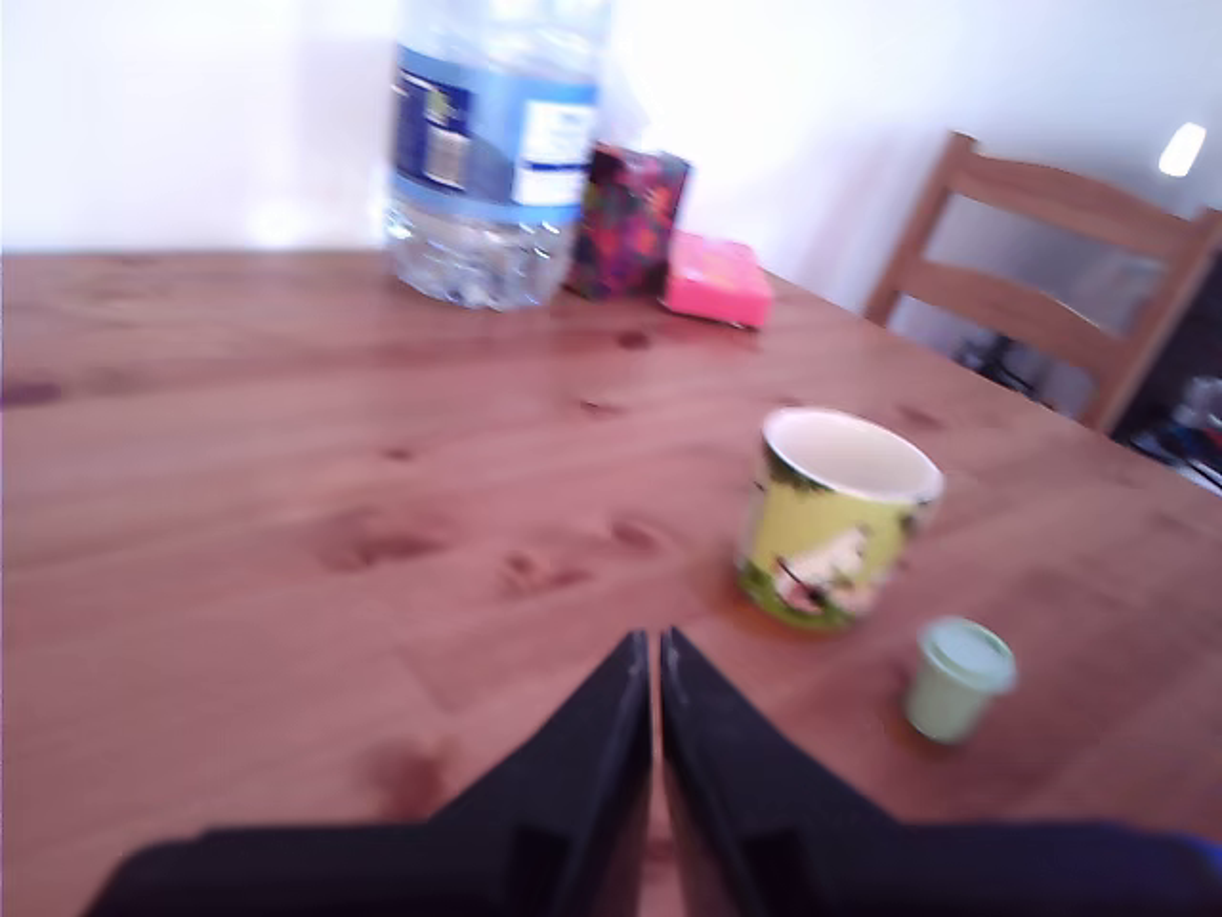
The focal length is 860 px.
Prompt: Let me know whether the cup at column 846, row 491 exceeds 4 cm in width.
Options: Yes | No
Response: Yes

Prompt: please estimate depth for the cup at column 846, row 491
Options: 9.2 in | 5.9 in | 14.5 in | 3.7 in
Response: 14.5 in

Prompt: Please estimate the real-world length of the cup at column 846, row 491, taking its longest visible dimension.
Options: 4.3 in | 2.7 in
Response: 4.3 in

